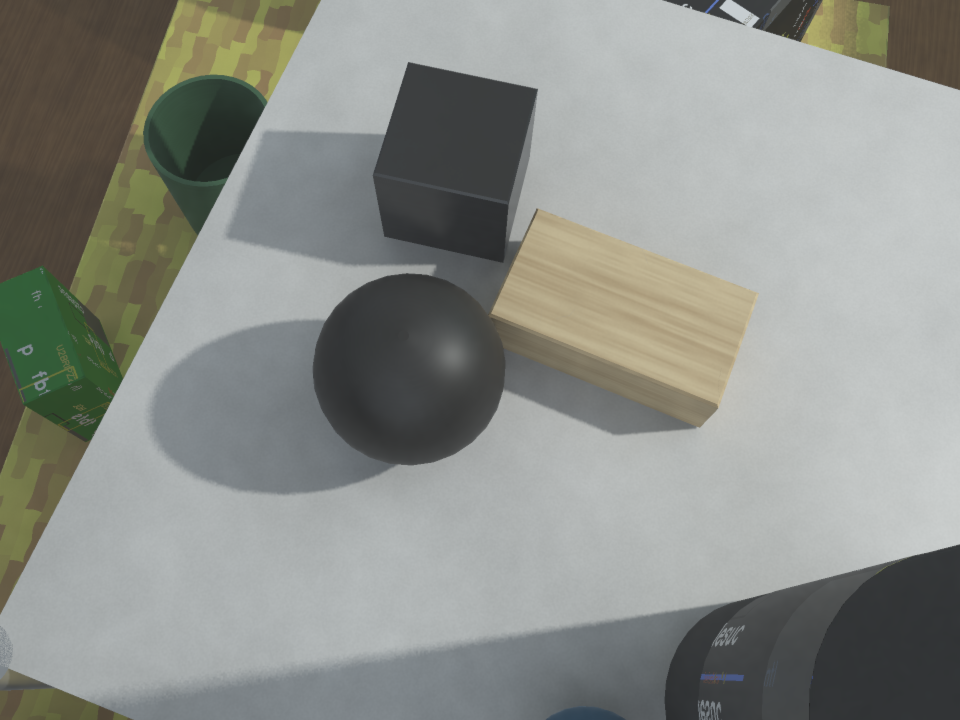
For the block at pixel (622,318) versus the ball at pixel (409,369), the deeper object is the block.
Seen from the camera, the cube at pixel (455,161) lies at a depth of 26.7 cm.
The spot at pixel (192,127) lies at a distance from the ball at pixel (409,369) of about 40.8 cm.
